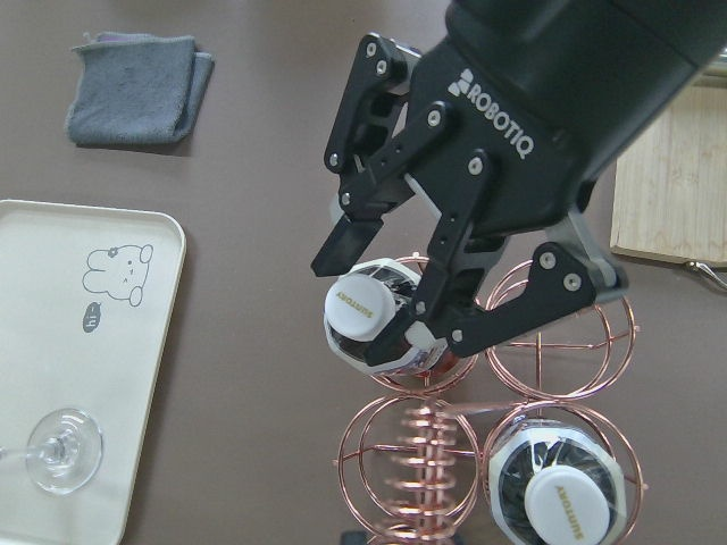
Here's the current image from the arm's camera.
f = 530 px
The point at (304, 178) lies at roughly 19.7 inches from the camera.
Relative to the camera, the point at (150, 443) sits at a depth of 17.8 inches.
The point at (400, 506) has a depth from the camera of 16.3 inches.
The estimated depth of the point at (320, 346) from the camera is 18.1 inches.
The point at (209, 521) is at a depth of 17.0 inches.
